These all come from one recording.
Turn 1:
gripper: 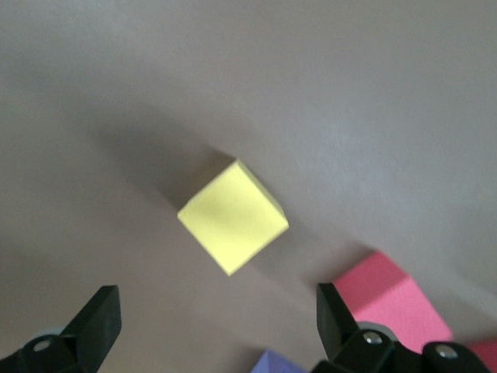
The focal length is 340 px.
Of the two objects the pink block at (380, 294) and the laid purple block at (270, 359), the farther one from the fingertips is the laid purple block.
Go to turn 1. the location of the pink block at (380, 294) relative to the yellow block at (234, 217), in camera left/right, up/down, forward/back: 4 in to the right, 2 in down and 1 in forward
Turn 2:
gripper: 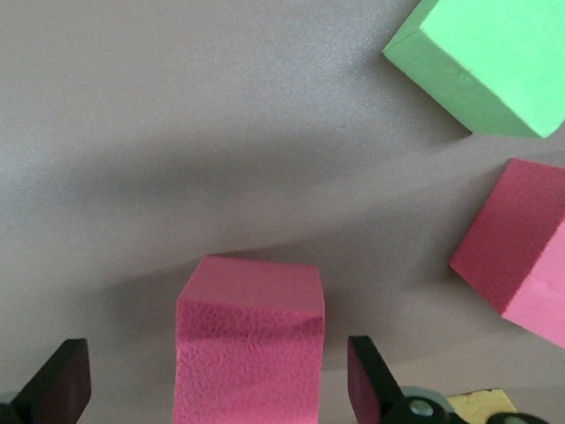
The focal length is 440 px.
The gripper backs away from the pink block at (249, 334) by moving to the left.
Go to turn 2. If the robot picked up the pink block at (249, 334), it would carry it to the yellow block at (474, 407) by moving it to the right in the frame.
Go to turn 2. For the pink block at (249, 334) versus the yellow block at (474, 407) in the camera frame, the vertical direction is up.
